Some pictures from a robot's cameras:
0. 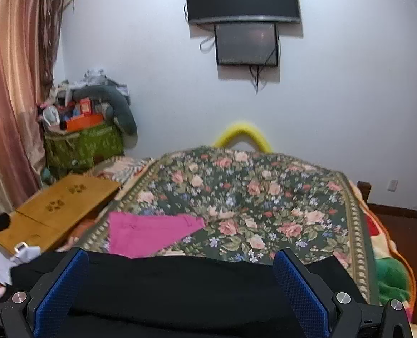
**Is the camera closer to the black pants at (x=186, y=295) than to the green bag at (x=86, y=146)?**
yes

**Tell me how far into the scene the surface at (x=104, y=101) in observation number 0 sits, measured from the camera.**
It's about 150.3 centimetres away.

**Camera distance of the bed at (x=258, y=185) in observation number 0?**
I'd estimate 70.3 centimetres.

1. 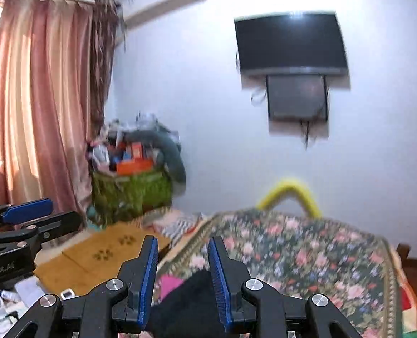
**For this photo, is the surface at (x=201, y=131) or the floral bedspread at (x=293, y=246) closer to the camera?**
The floral bedspread at (x=293, y=246) sits closer.

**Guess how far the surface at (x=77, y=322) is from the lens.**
Estimated at 5.1 centimetres.

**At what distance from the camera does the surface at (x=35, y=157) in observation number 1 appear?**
126.4 centimetres.

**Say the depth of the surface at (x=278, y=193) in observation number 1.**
Approximately 151.4 centimetres.

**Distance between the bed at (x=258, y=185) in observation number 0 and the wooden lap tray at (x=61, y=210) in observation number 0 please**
Straight line: 68.4 centimetres.

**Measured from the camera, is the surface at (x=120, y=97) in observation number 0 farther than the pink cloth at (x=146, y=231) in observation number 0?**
yes

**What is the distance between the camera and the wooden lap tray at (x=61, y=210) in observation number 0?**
64.5 centimetres, roughly.

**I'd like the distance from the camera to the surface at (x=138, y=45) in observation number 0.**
Maybe 146.6 centimetres.

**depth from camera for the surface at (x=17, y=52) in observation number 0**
111.5 centimetres or so.

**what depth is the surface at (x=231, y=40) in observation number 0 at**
123.7 centimetres, roughly.

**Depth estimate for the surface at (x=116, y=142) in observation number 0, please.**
Its depth is about 168.8 centimetres.

